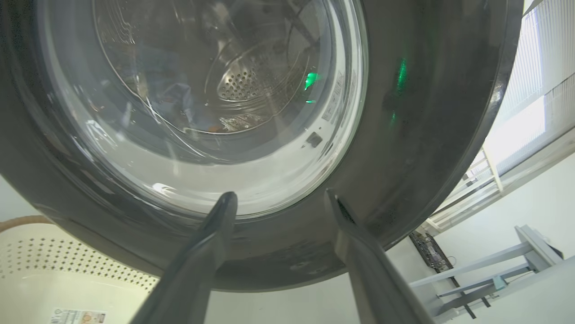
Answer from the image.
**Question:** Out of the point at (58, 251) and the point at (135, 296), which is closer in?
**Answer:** The point at (58, 251).

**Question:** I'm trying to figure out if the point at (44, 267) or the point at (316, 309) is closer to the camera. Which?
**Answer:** The point at (44, 267).

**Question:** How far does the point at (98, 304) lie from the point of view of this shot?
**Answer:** Roughly 0.374 metres.

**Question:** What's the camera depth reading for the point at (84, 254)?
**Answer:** Roughly 0.355 metres.

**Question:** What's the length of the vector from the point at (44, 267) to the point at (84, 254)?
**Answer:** Roughly 0.061 metres.

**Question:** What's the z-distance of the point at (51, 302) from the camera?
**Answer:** Roughly 0.333 metres.

